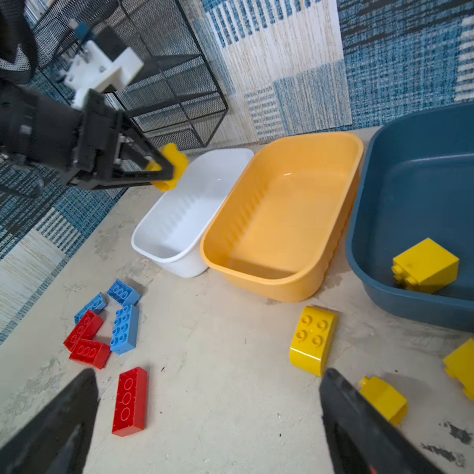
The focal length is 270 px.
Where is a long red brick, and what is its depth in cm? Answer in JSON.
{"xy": [130, 402], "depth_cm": 32.4}
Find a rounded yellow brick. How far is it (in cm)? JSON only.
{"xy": [313, 341], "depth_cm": 26.6}
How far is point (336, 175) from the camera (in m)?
0.409
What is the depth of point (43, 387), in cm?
44.3
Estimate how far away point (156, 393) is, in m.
0.338
